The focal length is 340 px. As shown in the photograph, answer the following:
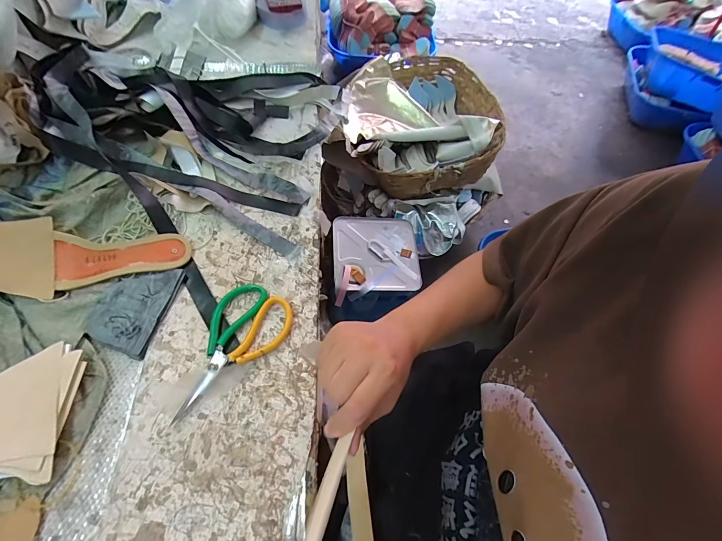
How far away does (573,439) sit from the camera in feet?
0.739

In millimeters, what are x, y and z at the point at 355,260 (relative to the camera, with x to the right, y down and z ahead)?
(-18, -31, 1028)

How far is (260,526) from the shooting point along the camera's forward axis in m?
0.362

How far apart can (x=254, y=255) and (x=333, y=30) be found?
83.12 inches

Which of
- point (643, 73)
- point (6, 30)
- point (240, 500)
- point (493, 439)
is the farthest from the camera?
point (643, 73)

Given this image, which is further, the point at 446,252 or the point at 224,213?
the point at 446,252

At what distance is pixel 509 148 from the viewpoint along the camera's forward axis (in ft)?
5.610

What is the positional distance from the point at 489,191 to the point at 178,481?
130.9 centimetres

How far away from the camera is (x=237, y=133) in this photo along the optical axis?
0.650 meters

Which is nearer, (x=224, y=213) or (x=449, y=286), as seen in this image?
(x=449, y=286)

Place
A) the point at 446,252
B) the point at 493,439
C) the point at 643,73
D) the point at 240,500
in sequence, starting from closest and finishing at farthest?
the point at 493,439
the point at 240,500
the point at 446,252
the point at 643,73

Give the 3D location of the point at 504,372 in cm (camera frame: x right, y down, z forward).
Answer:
(13.3, 9.5, 31.7)

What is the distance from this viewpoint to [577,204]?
30.5 cm

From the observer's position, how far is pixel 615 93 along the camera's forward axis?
1.812m

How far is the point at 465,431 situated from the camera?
41.4cm

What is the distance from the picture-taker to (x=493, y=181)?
1312 mm

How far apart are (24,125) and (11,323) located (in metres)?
0.328

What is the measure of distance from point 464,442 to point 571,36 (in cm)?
257.1

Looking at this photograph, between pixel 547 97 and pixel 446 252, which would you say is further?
pixel 547 97

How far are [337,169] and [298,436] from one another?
1135mm

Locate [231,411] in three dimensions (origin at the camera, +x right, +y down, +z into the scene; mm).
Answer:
(-156, 171, 415)

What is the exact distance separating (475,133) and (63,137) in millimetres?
1084

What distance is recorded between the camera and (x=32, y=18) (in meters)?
0.675
